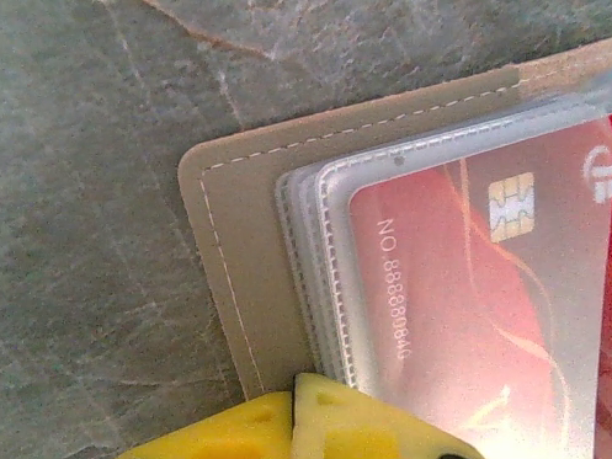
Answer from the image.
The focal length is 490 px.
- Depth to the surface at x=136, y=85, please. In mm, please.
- 70mm.
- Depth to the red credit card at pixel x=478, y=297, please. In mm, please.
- 85mm.
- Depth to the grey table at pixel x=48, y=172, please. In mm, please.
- 70mm.
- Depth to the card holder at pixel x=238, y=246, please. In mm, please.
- 81mm.
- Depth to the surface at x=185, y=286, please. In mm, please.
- 83mm.
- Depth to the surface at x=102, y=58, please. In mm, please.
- 67mm.
